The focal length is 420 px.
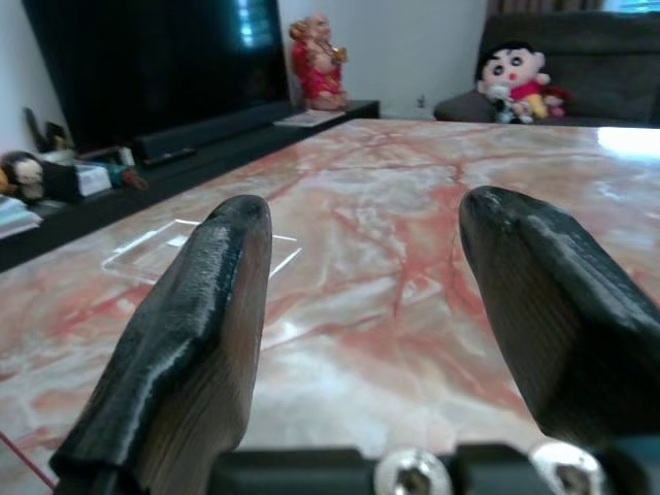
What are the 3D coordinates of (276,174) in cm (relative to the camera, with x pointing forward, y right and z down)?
(66.5, -8.1, -10.6)

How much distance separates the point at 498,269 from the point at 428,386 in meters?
0.198

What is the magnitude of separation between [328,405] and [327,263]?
0.544ft

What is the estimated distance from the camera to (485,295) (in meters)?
0.089

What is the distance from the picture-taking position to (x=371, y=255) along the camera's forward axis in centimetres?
40.3

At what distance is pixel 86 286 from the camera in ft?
1.329

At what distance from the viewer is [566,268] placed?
0.061 metres

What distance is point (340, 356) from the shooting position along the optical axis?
28.6 centimetres

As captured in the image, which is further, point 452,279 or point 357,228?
point 357,228

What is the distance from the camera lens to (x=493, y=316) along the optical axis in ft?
0.278

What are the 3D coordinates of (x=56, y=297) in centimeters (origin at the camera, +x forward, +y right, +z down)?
(39.1, -25.4, 5.2)

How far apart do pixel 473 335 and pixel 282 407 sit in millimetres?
140

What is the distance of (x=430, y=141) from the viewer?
0.757 metres

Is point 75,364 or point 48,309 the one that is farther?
point 48,309

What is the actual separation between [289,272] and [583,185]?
386 mm

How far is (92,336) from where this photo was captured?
0.331m

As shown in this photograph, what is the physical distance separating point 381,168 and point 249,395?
1.937ft

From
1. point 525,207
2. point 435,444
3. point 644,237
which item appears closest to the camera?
point 525,207

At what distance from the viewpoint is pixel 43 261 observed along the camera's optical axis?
46.5 centimetres

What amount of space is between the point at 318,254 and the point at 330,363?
0.495ft

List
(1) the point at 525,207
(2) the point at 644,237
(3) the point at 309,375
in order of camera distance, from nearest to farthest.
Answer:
1. (1) the point at 525,207
2. (3) the point at 309,375
3. (2) the point at 644,237

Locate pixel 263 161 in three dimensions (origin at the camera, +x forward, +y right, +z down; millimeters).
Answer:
(746, -114, -143)
